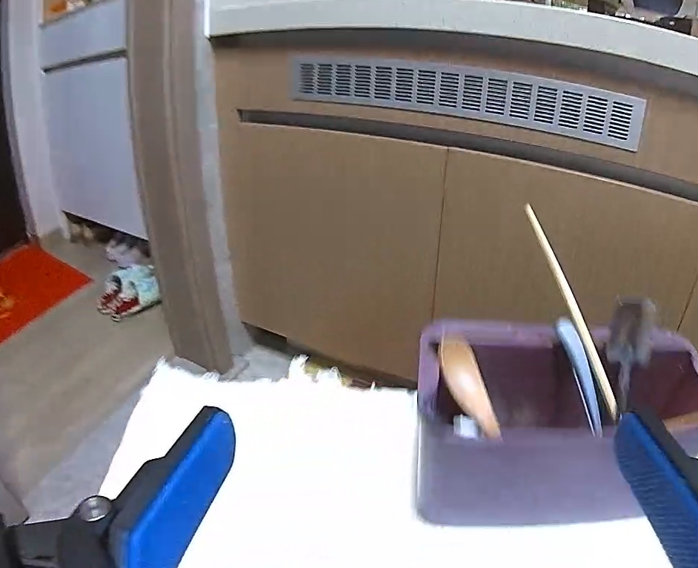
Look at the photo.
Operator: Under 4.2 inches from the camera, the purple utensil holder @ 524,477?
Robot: no
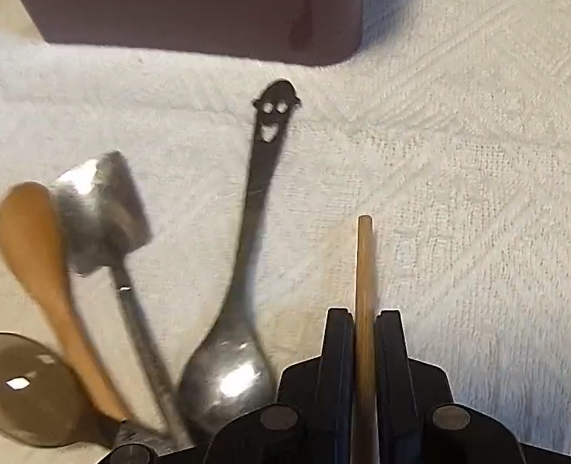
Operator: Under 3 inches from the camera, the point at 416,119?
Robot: no
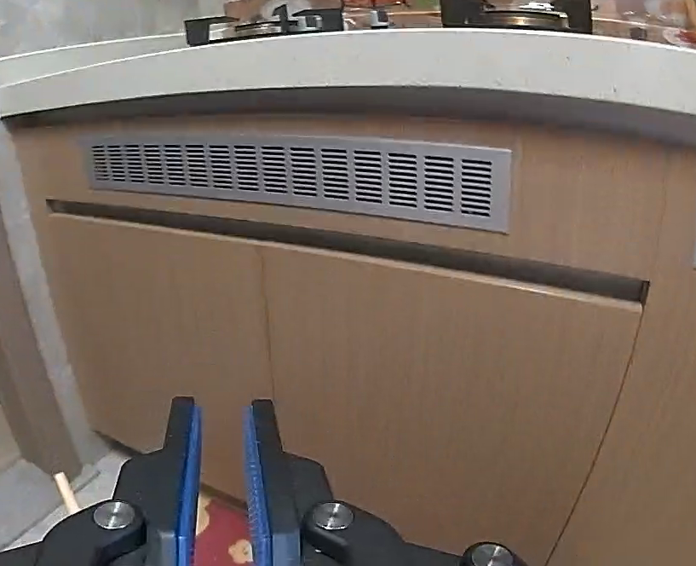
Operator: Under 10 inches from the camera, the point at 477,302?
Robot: no
